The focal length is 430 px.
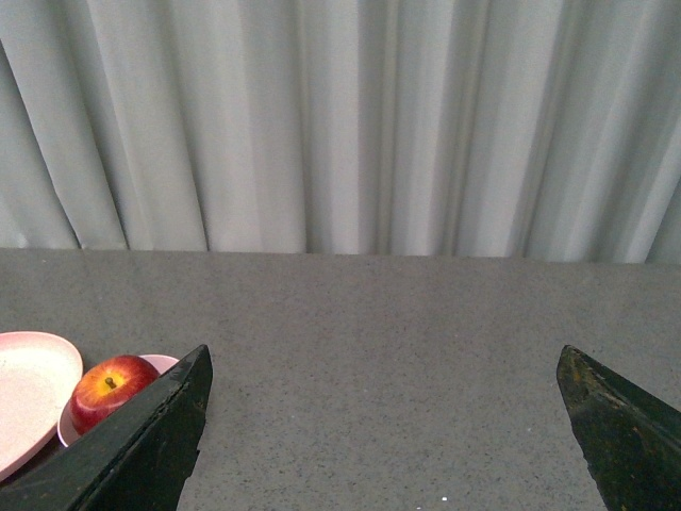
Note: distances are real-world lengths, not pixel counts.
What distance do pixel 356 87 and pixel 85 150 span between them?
0.426 meters

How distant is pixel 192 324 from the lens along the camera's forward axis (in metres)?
0.571

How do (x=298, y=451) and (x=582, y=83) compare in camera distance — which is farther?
(x=582, y=83)

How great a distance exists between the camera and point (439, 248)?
756 mm

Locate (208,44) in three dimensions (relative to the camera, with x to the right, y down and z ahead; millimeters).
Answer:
(-182, -296, 574)

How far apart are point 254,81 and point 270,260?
281mm

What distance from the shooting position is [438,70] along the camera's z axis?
59.1 centimetres

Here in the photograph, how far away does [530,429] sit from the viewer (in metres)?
0.422

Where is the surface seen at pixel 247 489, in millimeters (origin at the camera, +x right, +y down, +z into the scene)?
(-82, 201, 370)

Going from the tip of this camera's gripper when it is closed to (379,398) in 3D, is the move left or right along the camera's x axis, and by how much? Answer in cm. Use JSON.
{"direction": "right", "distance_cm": 3.3}

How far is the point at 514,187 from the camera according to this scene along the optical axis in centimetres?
67.1

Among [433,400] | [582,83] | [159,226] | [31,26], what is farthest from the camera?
[159,226]

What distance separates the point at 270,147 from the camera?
25.12 inches

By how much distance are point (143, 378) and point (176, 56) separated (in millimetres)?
453

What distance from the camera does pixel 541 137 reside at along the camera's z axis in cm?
64.0

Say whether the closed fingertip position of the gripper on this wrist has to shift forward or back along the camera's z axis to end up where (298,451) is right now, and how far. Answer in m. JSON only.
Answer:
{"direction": "forward", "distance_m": 0.301}

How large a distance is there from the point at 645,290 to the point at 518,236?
0.659 ft

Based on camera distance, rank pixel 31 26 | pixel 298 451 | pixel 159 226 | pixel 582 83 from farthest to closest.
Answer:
pixel 159 226 → pixel 582 83 → pixel 31 26 → pixel 298 451

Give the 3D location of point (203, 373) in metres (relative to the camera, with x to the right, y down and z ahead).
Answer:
(-0.031, 0.025, 0.094)

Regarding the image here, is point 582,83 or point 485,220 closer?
point 582,83

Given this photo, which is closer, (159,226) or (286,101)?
(286,101)

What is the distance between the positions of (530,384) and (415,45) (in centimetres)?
46.9

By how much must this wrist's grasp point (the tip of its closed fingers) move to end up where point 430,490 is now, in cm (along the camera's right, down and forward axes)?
(7.0, 17.8, 26.8)

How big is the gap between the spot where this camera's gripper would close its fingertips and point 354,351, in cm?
42.8

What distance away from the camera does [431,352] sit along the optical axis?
0.517m

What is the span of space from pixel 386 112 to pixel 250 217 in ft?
0.904

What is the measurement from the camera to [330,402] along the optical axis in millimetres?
453
